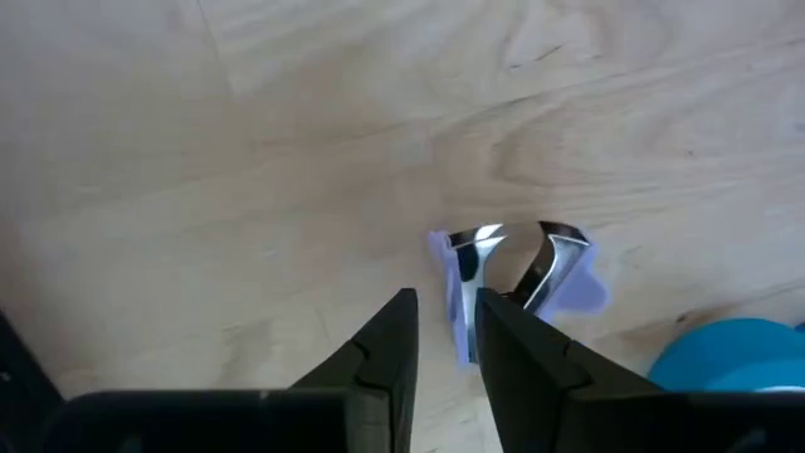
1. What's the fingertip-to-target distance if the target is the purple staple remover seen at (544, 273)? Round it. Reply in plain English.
The distance separating the purple staple remover seen at (544, 273) from the fingertips is 5 centimetres.
